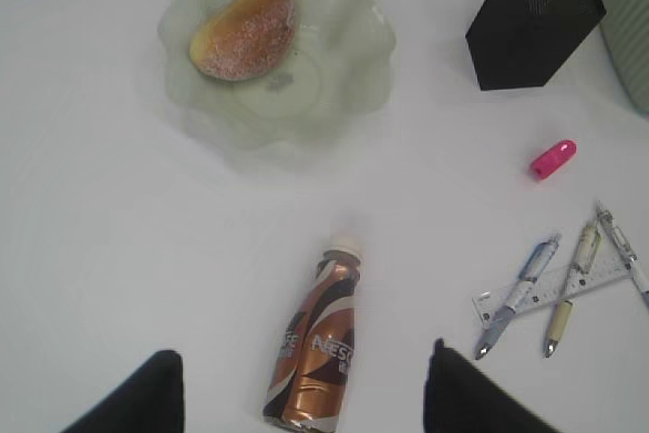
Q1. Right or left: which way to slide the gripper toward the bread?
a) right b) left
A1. b

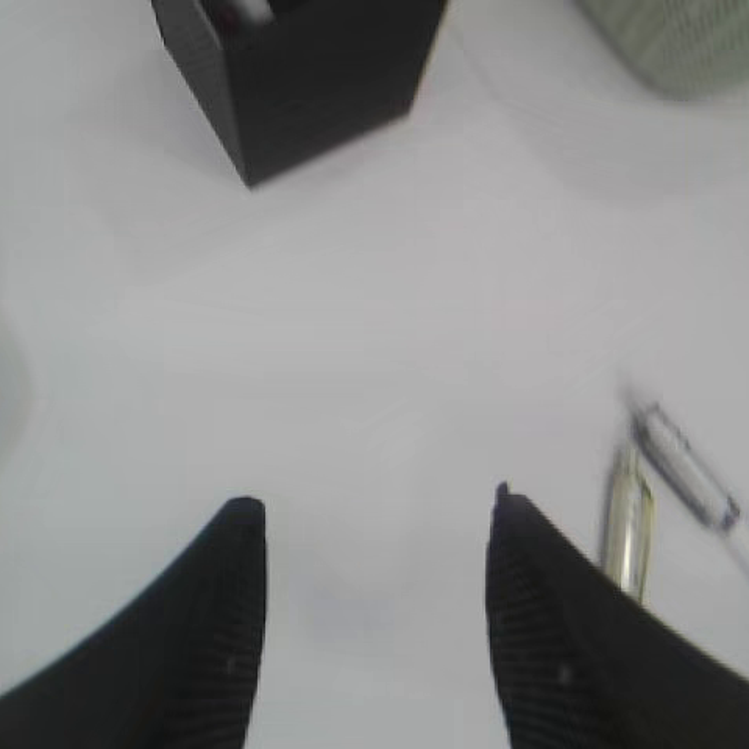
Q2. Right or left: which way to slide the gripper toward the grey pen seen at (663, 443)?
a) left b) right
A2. b

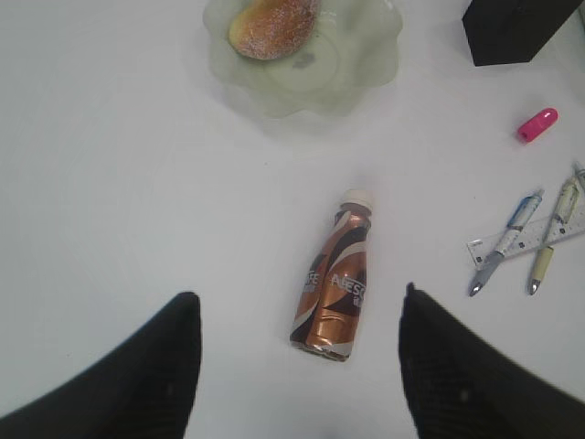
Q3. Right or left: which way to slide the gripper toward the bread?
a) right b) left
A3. b

